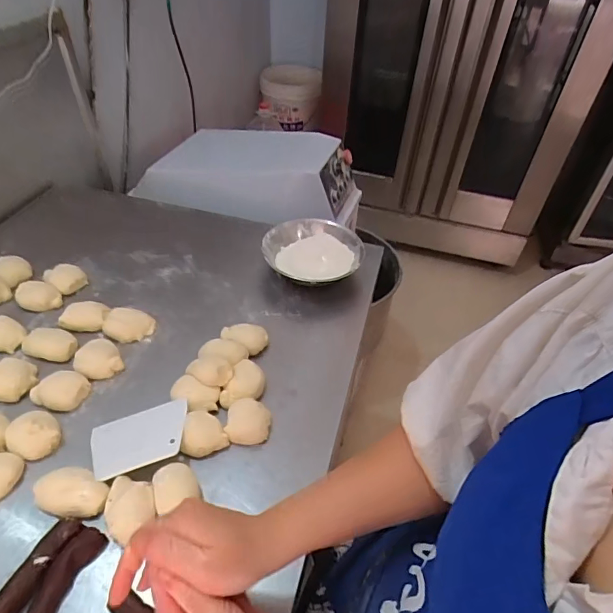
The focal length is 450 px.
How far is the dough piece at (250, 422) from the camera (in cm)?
63.6
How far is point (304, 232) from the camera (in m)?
0.84
